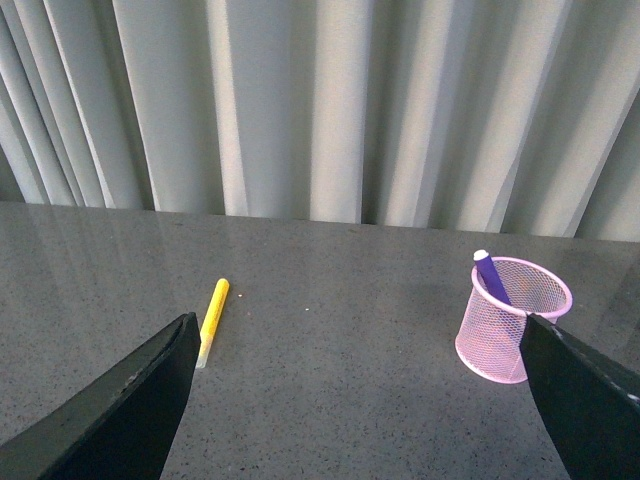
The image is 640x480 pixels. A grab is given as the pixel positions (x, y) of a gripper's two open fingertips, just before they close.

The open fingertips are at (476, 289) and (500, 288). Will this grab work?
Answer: No

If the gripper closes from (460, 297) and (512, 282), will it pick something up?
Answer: Yes

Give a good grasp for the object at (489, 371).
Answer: [[458, 301], [525, 287]]

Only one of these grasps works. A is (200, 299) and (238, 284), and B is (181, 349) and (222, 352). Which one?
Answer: A

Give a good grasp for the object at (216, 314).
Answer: [[200, 313], [230, 314]]

